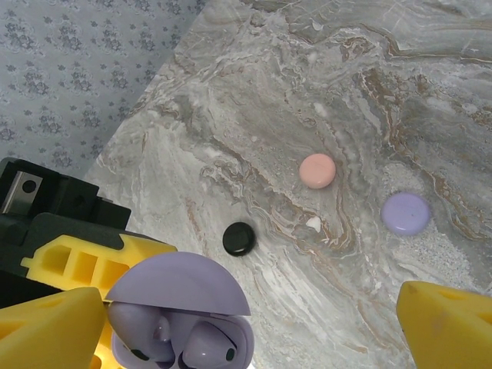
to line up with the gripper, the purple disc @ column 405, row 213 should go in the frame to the left.
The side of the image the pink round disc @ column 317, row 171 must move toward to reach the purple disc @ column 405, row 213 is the right.
